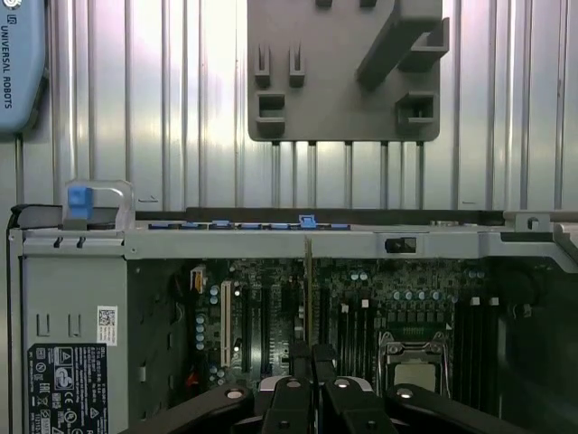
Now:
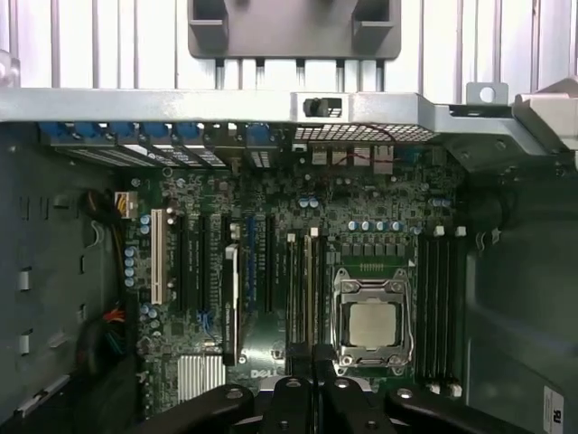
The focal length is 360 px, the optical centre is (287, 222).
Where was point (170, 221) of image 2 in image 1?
[237, 293]
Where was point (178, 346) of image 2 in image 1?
hidden
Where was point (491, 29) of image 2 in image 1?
[520, 112]
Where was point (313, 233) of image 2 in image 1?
[364, 305]
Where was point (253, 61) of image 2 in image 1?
[306, 143]
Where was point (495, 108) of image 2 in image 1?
[538, 233]
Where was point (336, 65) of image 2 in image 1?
[380, 144]
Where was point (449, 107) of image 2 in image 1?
[500, 234]
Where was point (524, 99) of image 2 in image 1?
[564, 231]
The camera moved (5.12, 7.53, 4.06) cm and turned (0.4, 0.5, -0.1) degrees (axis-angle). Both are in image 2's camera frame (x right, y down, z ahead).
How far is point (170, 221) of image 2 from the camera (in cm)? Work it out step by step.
Match in image 1: (237, 293)
Lens distortion: small
With the camera's turn undone = (237, 293) rotated by (-0.4, -0.5, 0.1) degrees = (234, 296)
Parallax in y = 296 - 221 = 75 px
Pixels from centre = 296 - 222 = 74 px
Depth = (focal length * move down - pixels from centre * move ahead) / parallax = (360 * 7.53 - 74 * 4.06) / 75 = (2710.8 - 300.44) / 75 = 2410.36 / 75 = 32.1 cm
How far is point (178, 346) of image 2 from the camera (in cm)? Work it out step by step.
Match in image 1: hidden, so can't triangulate
Estimated depth: about 33.5 cm
